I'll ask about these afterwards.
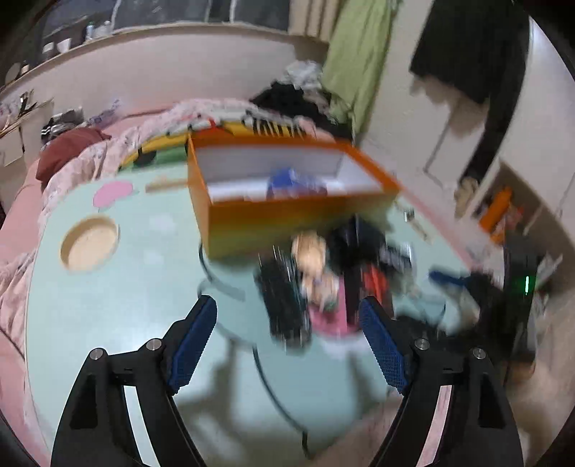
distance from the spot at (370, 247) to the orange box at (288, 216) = 8 cm.
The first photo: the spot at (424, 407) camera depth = 4 cm.
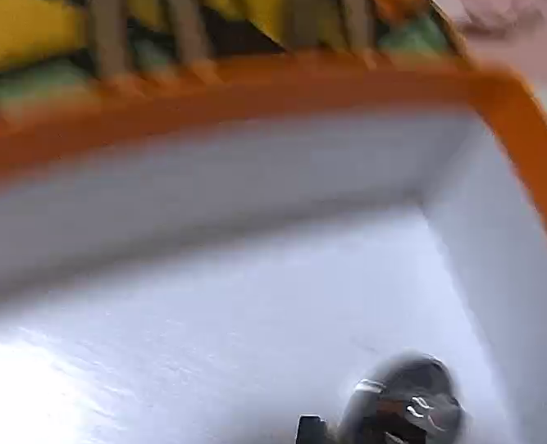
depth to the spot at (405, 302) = 15 cm.
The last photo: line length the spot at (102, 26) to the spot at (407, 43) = 12 cm.
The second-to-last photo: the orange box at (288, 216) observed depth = 19 cm.
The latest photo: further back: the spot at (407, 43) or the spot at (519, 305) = The spot at (407, 43).
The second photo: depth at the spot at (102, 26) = 15 cm.
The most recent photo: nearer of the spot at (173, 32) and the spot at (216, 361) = The spot at (216, 361).
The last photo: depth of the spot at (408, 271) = 16 cm.
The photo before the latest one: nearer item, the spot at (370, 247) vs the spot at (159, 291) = The spot at (159, 291).
